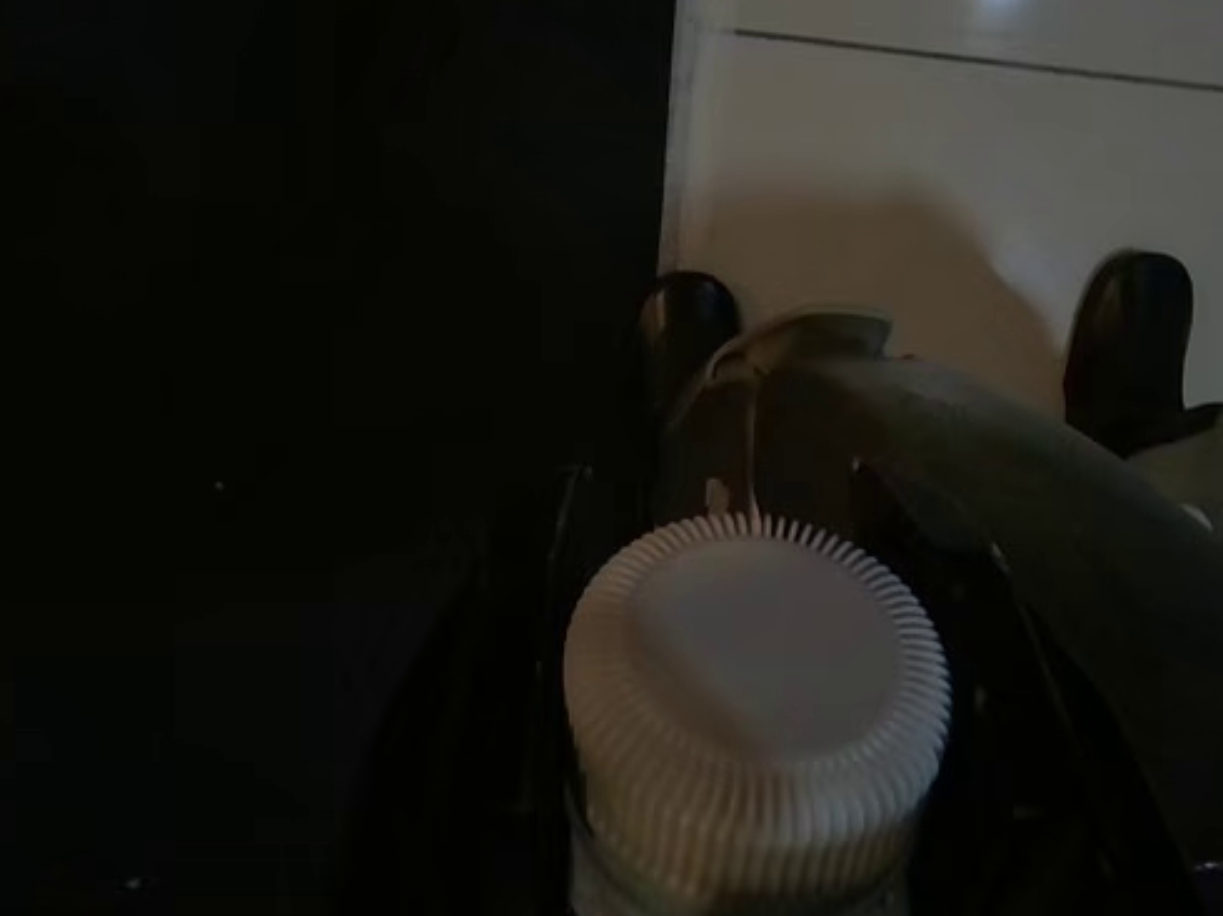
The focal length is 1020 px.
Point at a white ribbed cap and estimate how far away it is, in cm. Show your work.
Position in the image: (757, 675)
Edge pixels: (570, 718), (947, 718)
Apparent span = 947 - 570 = 377 px
Real span: about 2.6 cm
Distance = focal length * real span / apparent span = 1020 * 2.6 / 377 = 7.0 cm
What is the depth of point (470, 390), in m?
0.568
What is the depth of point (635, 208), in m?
0.560
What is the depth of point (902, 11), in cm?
55.1
